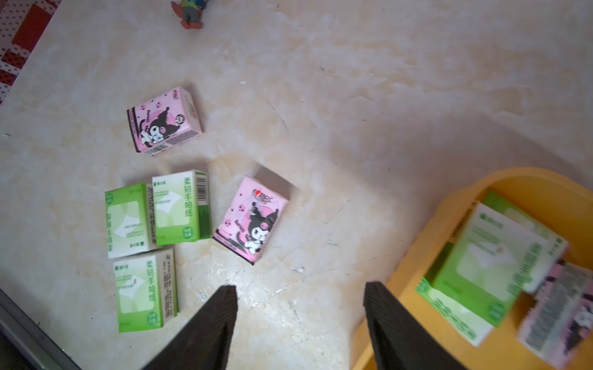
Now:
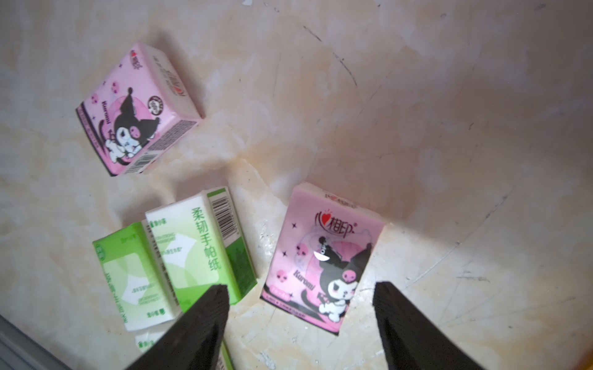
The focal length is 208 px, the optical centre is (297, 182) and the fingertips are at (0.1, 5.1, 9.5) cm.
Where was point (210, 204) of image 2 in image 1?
[195, 178]
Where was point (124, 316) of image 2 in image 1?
[111, 246]
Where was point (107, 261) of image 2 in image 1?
[113, 205]
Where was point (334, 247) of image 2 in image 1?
[259, 208]
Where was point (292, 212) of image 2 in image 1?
[241, 188]
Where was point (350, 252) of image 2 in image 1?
[266, 212]
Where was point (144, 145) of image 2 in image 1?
[165, 138]
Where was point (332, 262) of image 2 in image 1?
[257, 217]
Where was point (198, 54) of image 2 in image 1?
[209, 99]
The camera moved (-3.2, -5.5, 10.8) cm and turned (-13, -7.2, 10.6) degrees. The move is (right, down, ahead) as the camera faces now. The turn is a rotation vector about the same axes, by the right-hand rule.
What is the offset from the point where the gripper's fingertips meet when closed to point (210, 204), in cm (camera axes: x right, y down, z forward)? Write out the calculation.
Match in image 1: (195, 178)
Lens distortion: small
Without the rotation = (195, 178) rotated by (13, 7.2, -10.6) degrees = (221, 148)
Shift in y = 148 - 204 = -56 px
Pixels from centre = 148 - 182 = -34 px
Depth = (focal length · move down - pixels from centre · move ahead) / shift = (208 · (-5.5) - (-34) · 10.8) / (-56) = (-1144 - (-367.2)) / (-56) = -776.8 / (-56) = 13.9 cm
Right of the camera ≈ -5.8 cm
Down from the camera ≈ 1.3 cm
From the fingertips = (right, down, depth) - fingertips = (-5.8, 1.3, 13.9) - (0.1, 5.1, 9.5) = (-5.9, -3.8, 4.4) cm
Is that point where the fingertips would close? no
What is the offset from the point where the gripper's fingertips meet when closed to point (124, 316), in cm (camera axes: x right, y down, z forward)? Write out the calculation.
Match in image 1: (111, 246)
Lens distortion: small
Without the rotation = (111, 246) rotated by (13, 7.2, -10.6) degrees = (170, 220)
Shift in y = 220 - 316 = -96 px
Pixels from centre = 220 - 182 = 38 px
Depth = (focal length · move down - pixels from centre · move ahead) / shift = (208 · (-5.5) - 38 · 10.8) / (-96) = (-1144 - 410.4) / (-96) = -1554.4 / (-96) = 16.2 cm
Right of the camera ≈ -13.5 cm
Down from the camera ≈ 9.8 cm
From the fingertips = (right, down, depth) - fingertips = (-13.5, 9.8, 16.2) - (0.1, 5.1, 9.5) = (-13.6, 4.7, 6.7) cm
Is that point where the fingertips would close? no
